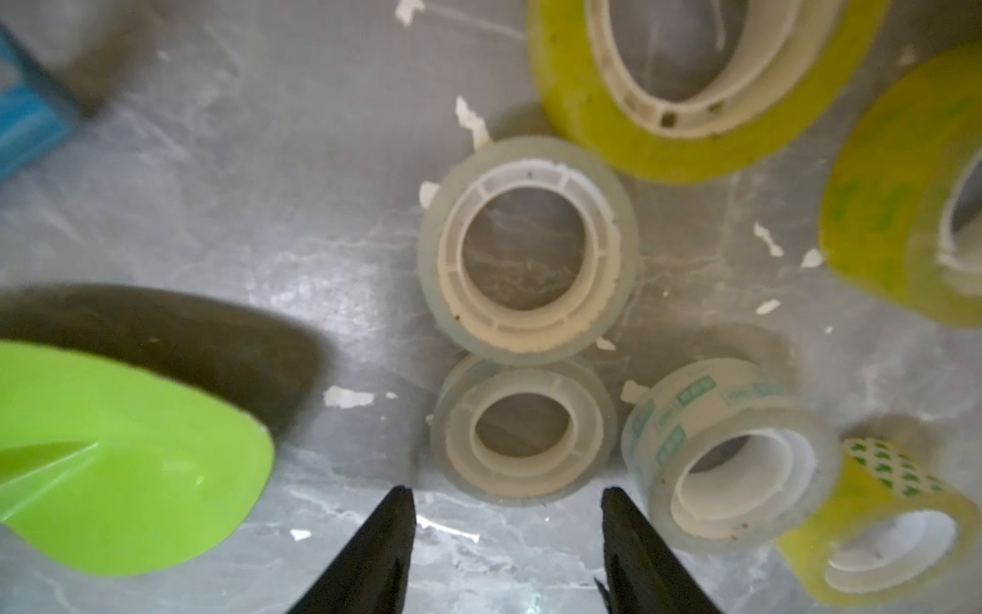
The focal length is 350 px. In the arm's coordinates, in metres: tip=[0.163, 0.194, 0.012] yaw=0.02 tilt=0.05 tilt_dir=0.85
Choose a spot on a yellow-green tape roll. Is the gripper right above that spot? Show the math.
Yellow-green tape roll: at (877, 177)
Where the gripper would land: (503, 494)
Offset right in the picture ≈ 0.072 m
Offset up in the picture ≈ 0.080 m
Picture right, in the arm's axes = (cos(yaw), sin(yaw)) = (cos(0.02), sin(0.02)) = (1.000, 0.020)
Picture up, in the arm's axes = (-sin(yaw), cos(yaw)) = (-0.020, 1.000)
Move = offset right × picture right + offset up × picture up = 0.072 × (1.000, 0.020) + 0.080 × (-0.020, 1.000) = (0.070, 0.081) m
New position = tip + move = (0.163, 0.194) + (0.070, 0.081) = (0.233, 0.275) m
Length of the move = √(0.070² + 0.081²) = 0.107 m
Lined up (within 0.02 m)? 0.107 ≥ 0.02, so no
